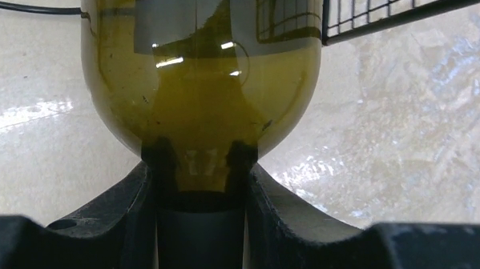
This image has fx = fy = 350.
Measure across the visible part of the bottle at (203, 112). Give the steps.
Real size ≈ 6.5 cm
Edges: (98, 112), (303, 112)
Size in the image = 303 − 98 = 205 px
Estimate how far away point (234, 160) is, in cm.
10.6
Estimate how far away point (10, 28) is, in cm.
17.4
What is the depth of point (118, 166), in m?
0.186
